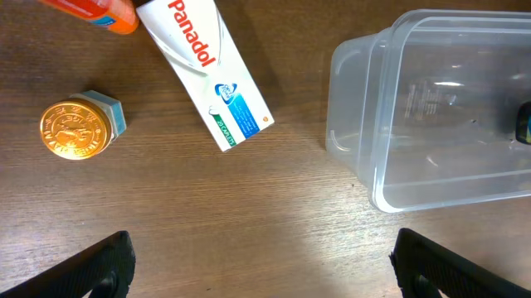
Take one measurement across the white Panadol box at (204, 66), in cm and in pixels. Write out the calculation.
Physical size ≈ 4.6 cm
Edge pixels: (182, 80), (235, 47)
Size in the image = sqrt((235 - 182)^2 + (80 - 47)^2) = 62 px
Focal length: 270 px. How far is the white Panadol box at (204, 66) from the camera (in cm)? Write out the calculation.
Depth = focal length * physical size / size in the image = 270 * 4.6 / 62 = 20.0 cm
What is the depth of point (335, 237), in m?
0.311
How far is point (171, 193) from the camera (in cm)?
24.9
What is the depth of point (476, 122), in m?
0.312
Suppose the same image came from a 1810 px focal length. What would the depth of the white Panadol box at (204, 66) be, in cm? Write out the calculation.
Depth = focal length * physical size / size in the image = 1810 * 4.6 / 62 = 134.3 cm
